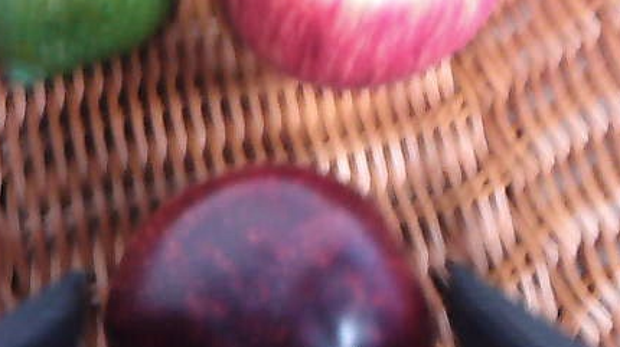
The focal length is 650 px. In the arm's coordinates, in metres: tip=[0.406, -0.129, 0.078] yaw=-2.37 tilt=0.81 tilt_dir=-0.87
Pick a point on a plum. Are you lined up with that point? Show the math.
Plum: pixel (271, 318)
Where the gripper would land if lowered vertically: (274, 284)
Error right in the image ~ -0.001 m
Error up in the image ~ -0.009 m
Image right, in the arm's axes = (cos(yaw), sin(yaw)) = (cos(-2.37), sin(-2.37)) = (-0.717, -0.697)
Image up, in the arm's axes = (-sin(yaw), cos(yaw)) = (0.697, -0.717)
Move = error right * image right + error up * image up = -0.001 * (-0.717, -0.697) + (-0.009) * (0.697, -0.717) = (-0.006, 0.007) m
New position = tip + move = (0.406, -0.129) + (-0.006, 0.007) = (0.400, -0.122) m
Distance to move = sqrt((-0.006)**2 + 0.007**2) = 0.009 m
Lined up (within 0.02 m)? 0.009 < 0.02, so yes
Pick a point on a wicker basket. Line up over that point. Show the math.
Wicker basket: pixel (604, 156)
Where the gripper would land if lowered vertically: (274, 284)
Error right in the image ~ 0.079 m
Error up in the image ~ 0.034 m
Image right, in the arm's axes = (cos(yaw), sin(yaw)) = (cos(-2.37), sin(-2.37)) = (-0.717, -0.697)
Image up, in the arm's axes = (-sin(yaw), cos(yaw)) = (0.697, -0.717)
Move = error right * image right + error up * image up = 0.079 * (-0.717, -0.697) + 0.034 * (0.697, -0.717) = (-0.033, -0.079) m
New position = tip + move = (0.406, -0.129) + (-0.033, -0.079) = (0.373, -0.208) m
Distance to move = sqrt((-0.033)**2 + (-0.079)**2) = 0.086 m
Already lined up (within 0.02 m)? 0.086 >= 0.02, so no
